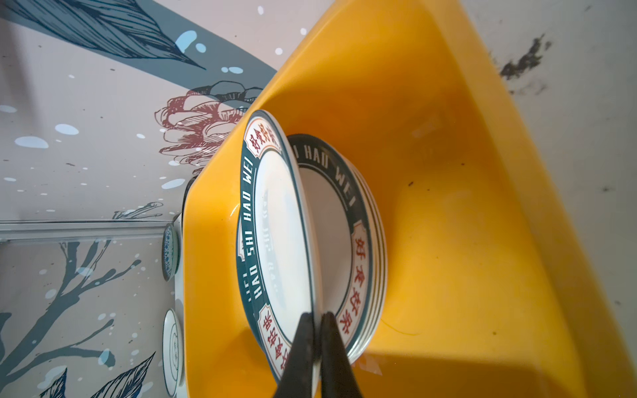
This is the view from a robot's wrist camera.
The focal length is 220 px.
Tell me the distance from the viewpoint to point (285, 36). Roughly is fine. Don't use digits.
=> twenty-five centimetres
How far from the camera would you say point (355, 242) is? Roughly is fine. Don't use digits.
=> fifteen centimetres
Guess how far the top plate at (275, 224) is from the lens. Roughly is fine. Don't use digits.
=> twenty centimetres
